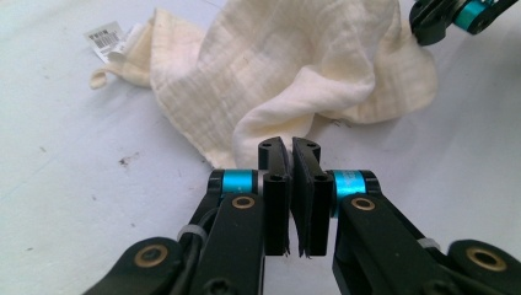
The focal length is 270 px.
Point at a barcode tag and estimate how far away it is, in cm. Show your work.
Pixel: (103, 37)
Opposite edges: (93, 49), (122, 30)
Size in pixels = sqrt((122 - 93)**2 + (49 - 30)**2) = 35 px
Physical size ~ 3.1 cm
Distance = focal length * physical size / size in pixels = 270 * 3.1 / 35 = 23.9 cm
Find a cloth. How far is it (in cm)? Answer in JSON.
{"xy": [291, 59], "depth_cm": 15.1}
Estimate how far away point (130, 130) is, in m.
0.19
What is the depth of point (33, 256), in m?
0.14
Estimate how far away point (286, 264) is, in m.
0.14
